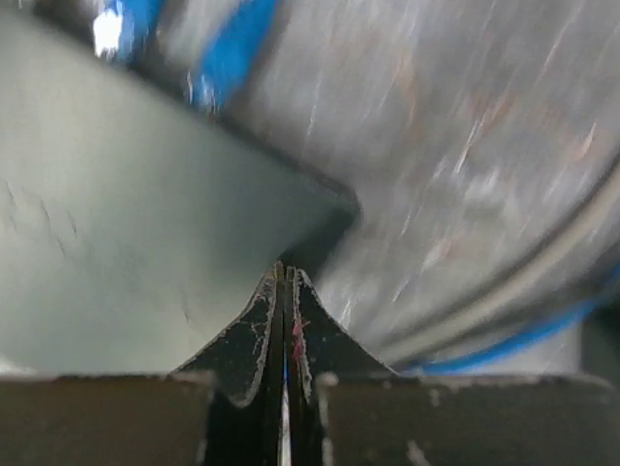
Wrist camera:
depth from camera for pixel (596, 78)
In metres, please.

0.156 m.

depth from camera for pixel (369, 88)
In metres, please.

0.158 m.

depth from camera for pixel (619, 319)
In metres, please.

0.177 m.

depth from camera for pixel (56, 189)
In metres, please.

0.154 m.

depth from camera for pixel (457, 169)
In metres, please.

0.169 m.

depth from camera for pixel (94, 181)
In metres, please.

0.153 m.

